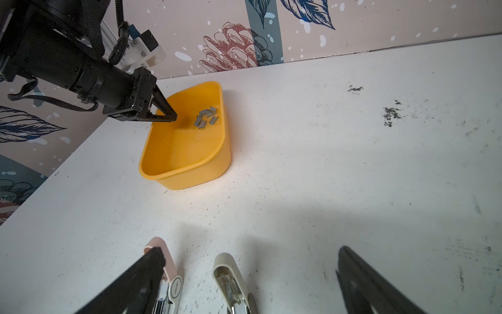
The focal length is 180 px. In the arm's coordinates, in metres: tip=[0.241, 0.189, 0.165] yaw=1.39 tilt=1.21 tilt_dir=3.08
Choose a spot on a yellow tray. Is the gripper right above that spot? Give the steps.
Yellow tray: at (185, 156)
Where the gripper would land: (287, 289)
Gap right in the image ≈ -0.186 m
Gap up in the image ≈ 0.230 m
Image right, in the arm's axes = (cos(yaw), sin(yaw)) = (cos(1.39), sin(1.39)) = (0.180, 0.984)
Image up, in the arm's axes = (-sin(yaw), cos(yaw)) = (-0.984, 0.180)
Move = gap right × image right + gap up × image up = -0.186 × (0.180, 0.984) + 0.230 × (-0.984, 0.180) = (-0.260, -0.142) m
Goal = tip + move = (0.241, 0.189) + (-0.260, -0.142) = (-0.019, 0.047) m
Length of the move = √((-0.260)² + (-0.142)²) = 0.296 m
Lined up (within 0.02 m)? 0.296 ≥ 0.02, so no
